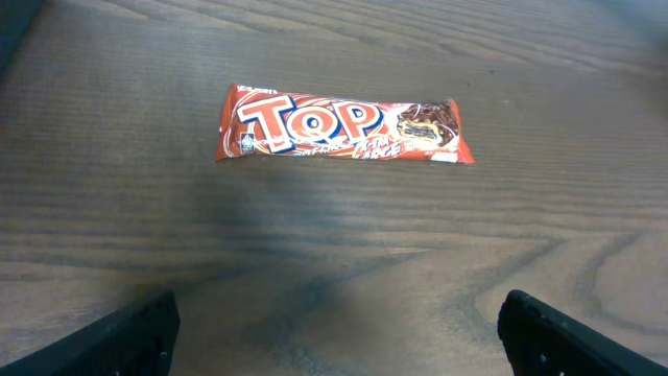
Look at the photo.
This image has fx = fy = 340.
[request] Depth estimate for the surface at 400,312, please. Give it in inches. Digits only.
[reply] 7.5
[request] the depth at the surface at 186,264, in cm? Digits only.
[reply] 17.4
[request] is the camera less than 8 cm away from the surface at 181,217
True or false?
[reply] false
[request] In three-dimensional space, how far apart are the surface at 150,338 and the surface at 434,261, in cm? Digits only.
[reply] 16.6
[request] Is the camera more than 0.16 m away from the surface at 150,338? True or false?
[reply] false
